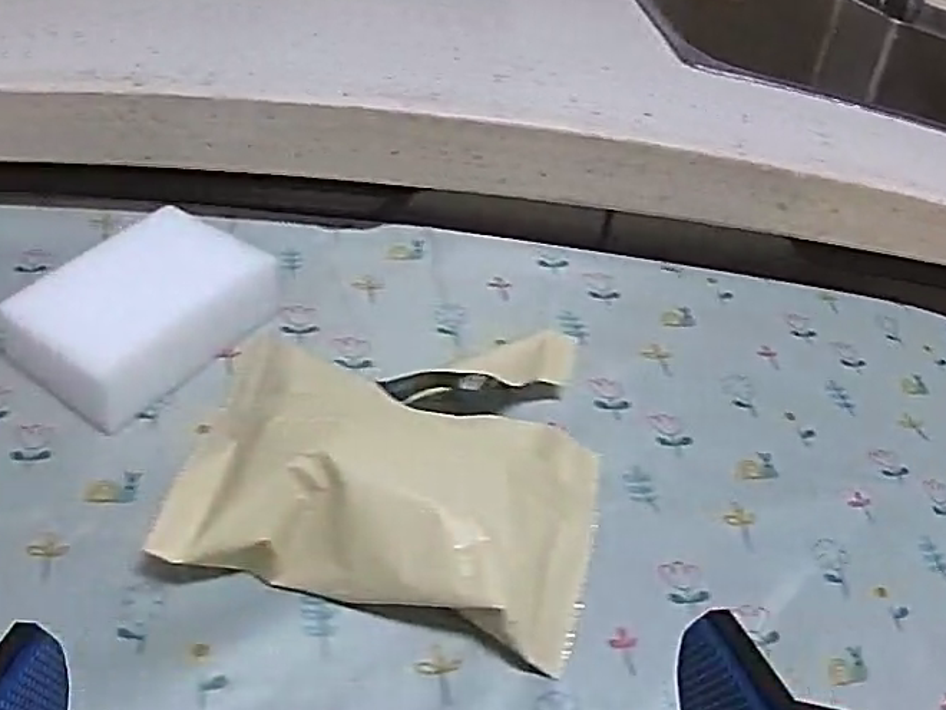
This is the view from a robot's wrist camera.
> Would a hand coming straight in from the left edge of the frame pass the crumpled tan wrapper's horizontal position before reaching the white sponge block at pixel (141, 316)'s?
No
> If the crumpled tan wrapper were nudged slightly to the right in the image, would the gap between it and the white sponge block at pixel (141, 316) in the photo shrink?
No
